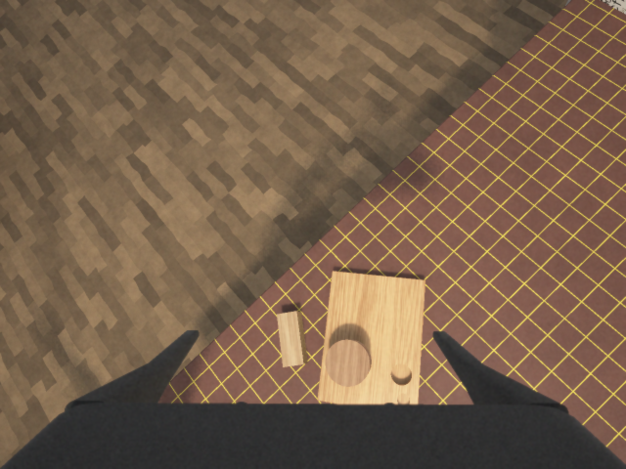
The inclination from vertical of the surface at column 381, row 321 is 90°.
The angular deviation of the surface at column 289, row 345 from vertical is 90°.
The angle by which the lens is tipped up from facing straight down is 18°.
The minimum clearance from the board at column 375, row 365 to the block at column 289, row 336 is 2 centimeters.
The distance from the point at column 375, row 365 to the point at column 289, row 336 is 11 centimeters.
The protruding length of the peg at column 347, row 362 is 4 centimeters.
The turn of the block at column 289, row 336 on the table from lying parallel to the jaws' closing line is 81°.
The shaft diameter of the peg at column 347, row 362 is 5 centimeters.
